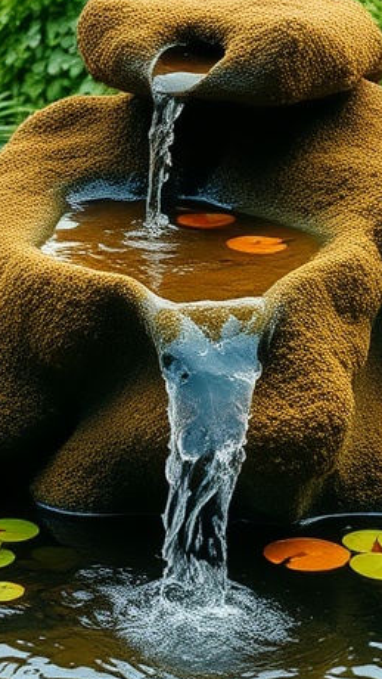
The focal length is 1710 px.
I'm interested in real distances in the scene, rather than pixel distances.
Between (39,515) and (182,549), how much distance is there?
0.41 meters

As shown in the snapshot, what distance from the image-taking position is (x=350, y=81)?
4.16m

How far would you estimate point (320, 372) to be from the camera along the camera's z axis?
3.58 meters

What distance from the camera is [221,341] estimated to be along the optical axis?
3.58 m

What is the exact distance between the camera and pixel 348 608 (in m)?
3.50

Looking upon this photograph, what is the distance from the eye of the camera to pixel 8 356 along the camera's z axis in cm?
388

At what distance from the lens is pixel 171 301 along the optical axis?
3.69m

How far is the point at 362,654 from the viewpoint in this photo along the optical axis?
331cm

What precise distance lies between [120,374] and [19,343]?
237mm

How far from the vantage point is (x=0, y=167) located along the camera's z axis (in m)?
4.45

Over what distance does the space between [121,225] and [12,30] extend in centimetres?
167

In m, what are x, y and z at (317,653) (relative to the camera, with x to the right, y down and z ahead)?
(0.24, 0.60, 3.30)

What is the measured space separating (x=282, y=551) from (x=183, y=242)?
0.81m

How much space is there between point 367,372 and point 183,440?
0.71 metres

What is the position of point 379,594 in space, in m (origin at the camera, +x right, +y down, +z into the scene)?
(0.39, 0.53, 3.57)

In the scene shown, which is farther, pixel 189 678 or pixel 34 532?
pixel 34 532

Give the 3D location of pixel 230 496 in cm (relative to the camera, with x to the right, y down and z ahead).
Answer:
(9, 34, 367)

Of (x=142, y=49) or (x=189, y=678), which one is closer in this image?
(x=189, y=678)

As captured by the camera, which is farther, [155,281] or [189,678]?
[155,281]

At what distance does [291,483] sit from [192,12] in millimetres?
1316

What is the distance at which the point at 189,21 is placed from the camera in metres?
4.26
